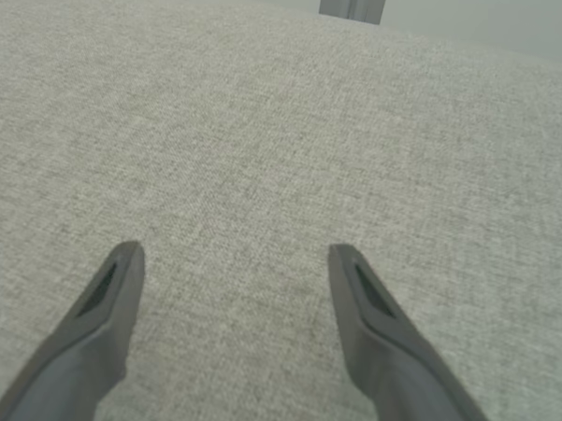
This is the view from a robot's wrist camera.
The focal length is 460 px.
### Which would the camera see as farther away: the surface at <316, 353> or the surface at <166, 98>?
the surface at <166, 98>

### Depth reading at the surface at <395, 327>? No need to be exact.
3 in

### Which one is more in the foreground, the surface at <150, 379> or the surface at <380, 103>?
the surface at <150, 379>

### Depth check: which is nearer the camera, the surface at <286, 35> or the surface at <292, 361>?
the surface at <292, 361>

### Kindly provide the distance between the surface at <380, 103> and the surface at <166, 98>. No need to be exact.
3 in

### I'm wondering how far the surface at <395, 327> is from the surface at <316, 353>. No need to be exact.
1 in

